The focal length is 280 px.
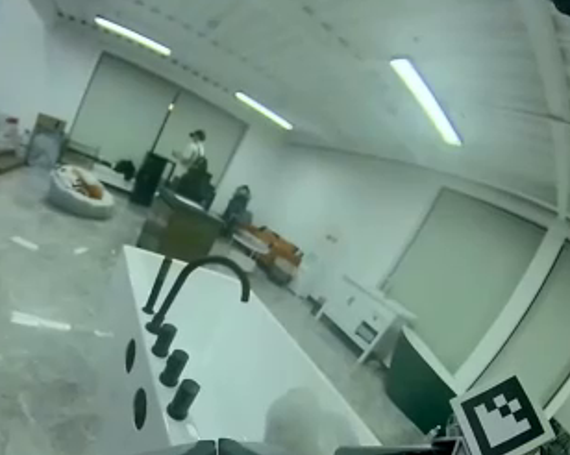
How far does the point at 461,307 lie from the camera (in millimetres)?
3206

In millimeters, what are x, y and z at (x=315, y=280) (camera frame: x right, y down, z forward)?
(509, 836, 4585)

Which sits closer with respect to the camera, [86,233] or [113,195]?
[86,233]

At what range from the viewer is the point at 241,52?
12.675 feet

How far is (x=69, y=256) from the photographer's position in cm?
176.8

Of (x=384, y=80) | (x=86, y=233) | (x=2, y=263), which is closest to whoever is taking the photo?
(x=2, y=263)

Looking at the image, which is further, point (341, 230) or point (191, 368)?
point (341, 230)

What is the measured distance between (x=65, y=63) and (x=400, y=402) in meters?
7.256

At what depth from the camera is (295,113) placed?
511.2 centimetres

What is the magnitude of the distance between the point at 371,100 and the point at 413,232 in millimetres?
1787

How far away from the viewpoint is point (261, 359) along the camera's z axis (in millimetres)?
1197

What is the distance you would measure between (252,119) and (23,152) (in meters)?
4.718

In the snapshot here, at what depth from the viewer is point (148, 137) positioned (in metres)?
5.396

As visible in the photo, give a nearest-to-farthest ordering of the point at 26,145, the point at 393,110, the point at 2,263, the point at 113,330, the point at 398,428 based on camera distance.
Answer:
1. the point at 113,330
2. the point at 2,263
3. the point at 398,428
4. the point at 393,110
5. the point at 26,145

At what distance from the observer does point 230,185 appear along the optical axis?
6.280m

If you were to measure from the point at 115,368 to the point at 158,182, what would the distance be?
15.773 feet

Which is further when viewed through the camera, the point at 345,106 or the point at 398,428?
the point at 345,106

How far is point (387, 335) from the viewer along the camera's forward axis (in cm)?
322.5

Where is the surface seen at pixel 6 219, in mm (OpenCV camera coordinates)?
(-2358, -234, 1718)

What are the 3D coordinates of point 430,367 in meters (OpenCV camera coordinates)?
(1.377, 1.165, 2.310)

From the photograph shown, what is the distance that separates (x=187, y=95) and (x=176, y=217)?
4.596 m

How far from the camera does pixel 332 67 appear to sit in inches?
131.50

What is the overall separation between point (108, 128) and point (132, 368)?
5.798m
